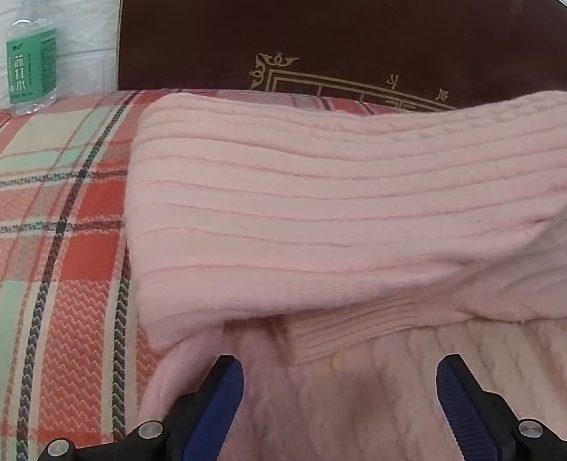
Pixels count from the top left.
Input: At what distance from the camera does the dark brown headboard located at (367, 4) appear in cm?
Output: 31.4 centimeters
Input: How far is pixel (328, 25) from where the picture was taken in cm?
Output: 33.1 centimeters
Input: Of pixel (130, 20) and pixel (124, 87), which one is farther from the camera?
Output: pixel (124, 87)
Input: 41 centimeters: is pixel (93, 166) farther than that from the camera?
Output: no
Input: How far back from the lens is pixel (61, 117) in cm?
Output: 27.5 centimeters
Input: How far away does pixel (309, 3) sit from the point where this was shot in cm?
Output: 31.2 centimeters
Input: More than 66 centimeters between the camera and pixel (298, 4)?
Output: no
